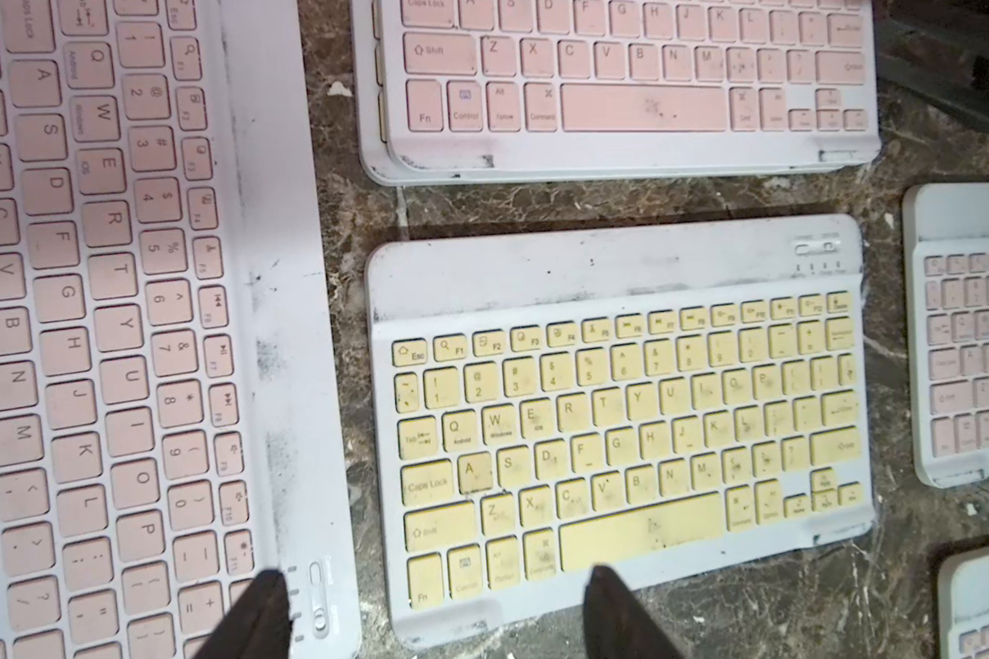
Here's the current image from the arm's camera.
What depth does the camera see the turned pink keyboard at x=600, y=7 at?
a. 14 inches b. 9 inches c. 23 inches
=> b. 9 inches
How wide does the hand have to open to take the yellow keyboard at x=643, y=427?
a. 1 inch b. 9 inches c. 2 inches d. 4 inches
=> d. 4 inches
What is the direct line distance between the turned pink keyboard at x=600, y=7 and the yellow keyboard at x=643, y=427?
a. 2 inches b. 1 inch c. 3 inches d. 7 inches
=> d. 7 inches
